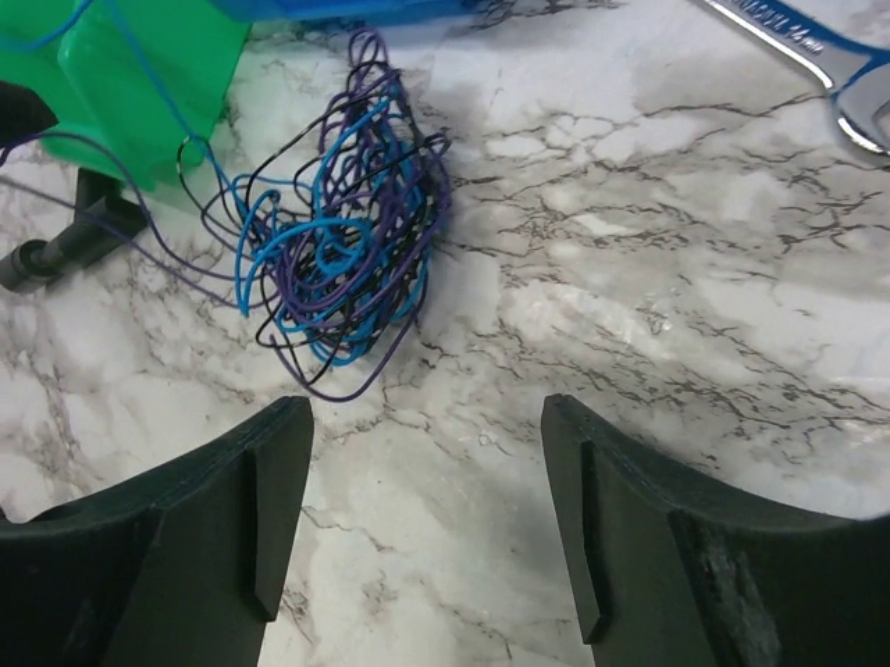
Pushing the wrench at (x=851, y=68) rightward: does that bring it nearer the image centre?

No

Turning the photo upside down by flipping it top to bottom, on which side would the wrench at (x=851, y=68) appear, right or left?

Right

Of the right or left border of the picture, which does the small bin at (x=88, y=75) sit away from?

Right

